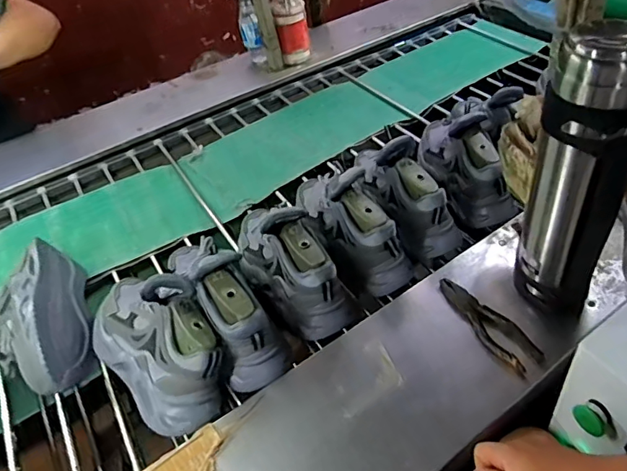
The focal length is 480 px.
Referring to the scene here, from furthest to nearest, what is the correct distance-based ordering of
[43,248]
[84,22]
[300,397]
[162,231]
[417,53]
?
[84,22] → [417,53] → [162,231] → [43,248] → [300,397]

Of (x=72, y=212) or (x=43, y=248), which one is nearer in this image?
(x=43, y=248)

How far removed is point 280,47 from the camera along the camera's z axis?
4.652 feet

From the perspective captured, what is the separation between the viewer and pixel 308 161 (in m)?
1.15

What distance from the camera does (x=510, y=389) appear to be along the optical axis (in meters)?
0.65

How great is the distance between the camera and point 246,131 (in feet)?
4.24

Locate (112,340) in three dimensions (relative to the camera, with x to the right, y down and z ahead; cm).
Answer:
(-30.2, 16.0, 78.8)

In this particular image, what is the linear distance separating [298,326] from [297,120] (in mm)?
674

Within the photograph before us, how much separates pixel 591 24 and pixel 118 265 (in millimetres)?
929

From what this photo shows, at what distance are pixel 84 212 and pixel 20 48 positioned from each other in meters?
0.58

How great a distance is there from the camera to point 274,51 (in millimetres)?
1426

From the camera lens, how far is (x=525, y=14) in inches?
65.23

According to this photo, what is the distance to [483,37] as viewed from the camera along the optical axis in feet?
5.23

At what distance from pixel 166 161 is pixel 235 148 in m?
0.18

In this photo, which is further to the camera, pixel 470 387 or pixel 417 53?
pixel 417 53

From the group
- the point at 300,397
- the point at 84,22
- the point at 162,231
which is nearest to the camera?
the point at 300,397

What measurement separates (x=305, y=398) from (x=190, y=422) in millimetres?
161

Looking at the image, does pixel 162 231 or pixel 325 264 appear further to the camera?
pixel 162 231

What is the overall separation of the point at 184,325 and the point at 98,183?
2.262ft

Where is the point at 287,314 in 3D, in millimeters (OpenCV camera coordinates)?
(-41, 131, 817)

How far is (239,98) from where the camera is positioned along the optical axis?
1425 millimetres

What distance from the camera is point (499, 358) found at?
66.8 cm

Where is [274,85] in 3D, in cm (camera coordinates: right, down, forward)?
(-11.3, -44.9, 145.7)
